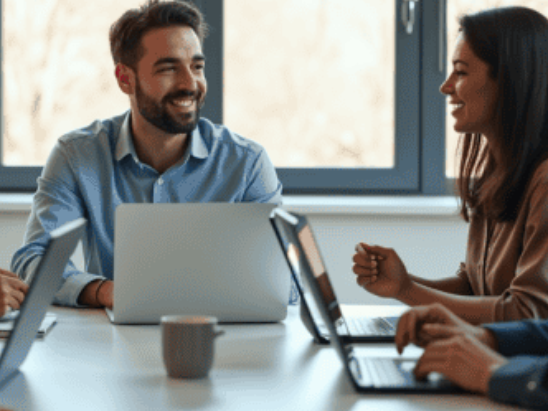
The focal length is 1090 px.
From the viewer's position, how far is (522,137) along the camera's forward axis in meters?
2.14

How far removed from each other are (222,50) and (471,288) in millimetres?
1725

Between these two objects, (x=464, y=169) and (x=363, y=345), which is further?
(x=464, y=169)

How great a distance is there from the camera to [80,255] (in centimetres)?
358

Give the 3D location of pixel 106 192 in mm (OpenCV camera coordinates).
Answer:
(-416, -33, 2699)

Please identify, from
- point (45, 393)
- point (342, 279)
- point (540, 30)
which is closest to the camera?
point (45, 393)

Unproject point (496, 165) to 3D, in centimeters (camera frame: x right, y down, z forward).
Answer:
(44, -8, 224)

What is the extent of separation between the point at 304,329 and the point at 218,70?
78.7 inches

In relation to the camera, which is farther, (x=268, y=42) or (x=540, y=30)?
(x=268, y=42)

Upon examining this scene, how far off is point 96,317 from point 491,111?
0.88 m

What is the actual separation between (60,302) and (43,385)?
0.84 metres

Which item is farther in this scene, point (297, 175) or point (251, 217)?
point (297, 175)

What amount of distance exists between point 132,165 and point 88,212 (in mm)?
168

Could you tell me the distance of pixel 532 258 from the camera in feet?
6.66

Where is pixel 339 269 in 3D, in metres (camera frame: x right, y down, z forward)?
(0.22, 0.22, 3.71)

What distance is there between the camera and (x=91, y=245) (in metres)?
2.66

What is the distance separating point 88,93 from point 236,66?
53 cm

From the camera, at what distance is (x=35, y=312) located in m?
1.53

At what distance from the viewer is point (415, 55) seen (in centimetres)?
388

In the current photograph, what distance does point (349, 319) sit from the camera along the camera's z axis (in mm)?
2075

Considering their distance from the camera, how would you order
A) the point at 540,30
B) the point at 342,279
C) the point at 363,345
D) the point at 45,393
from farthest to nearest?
the point at 342,279 → the point at 540,30 → the point at 363,345 → the point at 45,393

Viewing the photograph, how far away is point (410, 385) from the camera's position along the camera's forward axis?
147 centimetres

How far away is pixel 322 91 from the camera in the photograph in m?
3.90
